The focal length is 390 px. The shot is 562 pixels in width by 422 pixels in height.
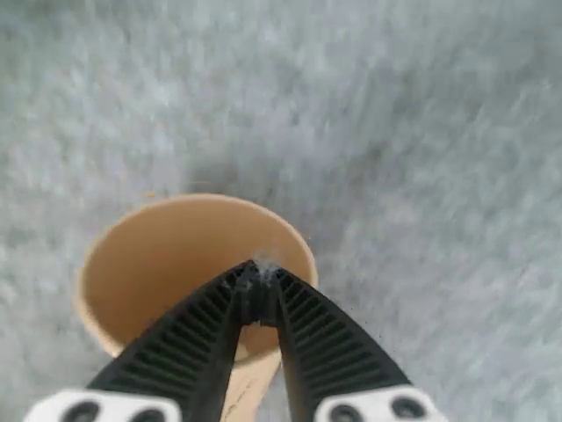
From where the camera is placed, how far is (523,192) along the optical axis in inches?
6.54

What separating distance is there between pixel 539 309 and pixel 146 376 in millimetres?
184

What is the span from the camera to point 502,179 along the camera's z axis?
164 mm

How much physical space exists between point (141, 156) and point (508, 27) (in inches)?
5.77

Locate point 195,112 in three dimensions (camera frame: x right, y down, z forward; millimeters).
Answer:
(-37, -39, 155)

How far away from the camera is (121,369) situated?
0.08 metres

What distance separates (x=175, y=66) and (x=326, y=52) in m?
0.06

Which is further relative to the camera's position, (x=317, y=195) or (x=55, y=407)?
(x=317, y=195)

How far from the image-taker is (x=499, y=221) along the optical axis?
0.564 ft

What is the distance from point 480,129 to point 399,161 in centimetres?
3.3

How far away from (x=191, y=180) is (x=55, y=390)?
0.15 m

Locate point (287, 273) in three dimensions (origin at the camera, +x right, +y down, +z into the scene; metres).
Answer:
(0.000, 0.020, 0.130)

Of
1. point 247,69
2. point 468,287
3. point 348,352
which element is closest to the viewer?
point 348,352

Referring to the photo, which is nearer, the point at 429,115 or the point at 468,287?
the point at 429,115

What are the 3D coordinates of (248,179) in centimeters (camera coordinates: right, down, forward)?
(-1.7, -1.3, 16.4)

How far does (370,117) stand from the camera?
0.15 meters

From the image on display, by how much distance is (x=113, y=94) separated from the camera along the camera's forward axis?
15.3 centimetres

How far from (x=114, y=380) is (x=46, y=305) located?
5.50 inches

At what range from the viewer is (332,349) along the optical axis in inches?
3.78

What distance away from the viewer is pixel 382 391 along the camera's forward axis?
0.266ft

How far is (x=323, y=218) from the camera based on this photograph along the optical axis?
17.2 centimetres

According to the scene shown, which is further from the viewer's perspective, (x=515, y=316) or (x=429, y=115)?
(x=515, y=316)

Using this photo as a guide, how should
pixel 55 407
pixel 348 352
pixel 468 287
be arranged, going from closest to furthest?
1. pixel 55 407
2. pixel 348 352
3. pixel 468 287
